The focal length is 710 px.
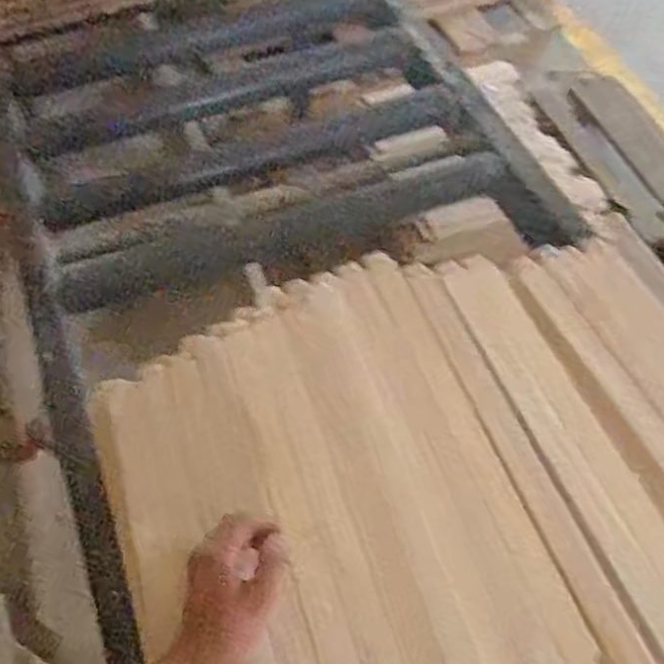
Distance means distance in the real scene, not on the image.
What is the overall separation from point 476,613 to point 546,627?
5.5 cm

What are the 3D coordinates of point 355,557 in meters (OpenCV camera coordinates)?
(0.017, 0.181, 0.569)

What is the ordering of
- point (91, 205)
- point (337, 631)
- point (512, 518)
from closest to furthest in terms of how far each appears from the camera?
point (337, 631), point (512, 518), point (91, 205)

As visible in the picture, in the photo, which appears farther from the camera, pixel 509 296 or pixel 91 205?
pixel 91 205

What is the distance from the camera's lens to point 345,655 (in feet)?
1.75

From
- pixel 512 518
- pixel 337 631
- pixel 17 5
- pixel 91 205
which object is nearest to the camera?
pixel 337 631

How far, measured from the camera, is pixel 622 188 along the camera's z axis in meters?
1.98

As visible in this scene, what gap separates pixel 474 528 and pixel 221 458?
22.5cm

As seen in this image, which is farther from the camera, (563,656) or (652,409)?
(652,409)

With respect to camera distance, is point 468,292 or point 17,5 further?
point 17,5

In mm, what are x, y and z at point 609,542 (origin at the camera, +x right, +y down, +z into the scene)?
(236, 184, 644)

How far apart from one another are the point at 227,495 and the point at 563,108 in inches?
77.13

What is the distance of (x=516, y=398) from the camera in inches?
27.72

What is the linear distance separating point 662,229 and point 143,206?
133.2 centimetres

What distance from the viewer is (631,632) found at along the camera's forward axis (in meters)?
0.58

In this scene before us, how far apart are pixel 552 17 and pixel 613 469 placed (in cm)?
200.2

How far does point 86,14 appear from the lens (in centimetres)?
119.3

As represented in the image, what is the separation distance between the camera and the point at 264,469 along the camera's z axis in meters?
0.61

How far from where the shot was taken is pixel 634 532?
642mm

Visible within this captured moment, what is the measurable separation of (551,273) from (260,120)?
1.755 feet

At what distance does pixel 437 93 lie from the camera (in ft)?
3.67

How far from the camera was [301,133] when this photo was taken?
1.08 m

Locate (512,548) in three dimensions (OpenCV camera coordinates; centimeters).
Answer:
(14.8, 18.2, 61.2)
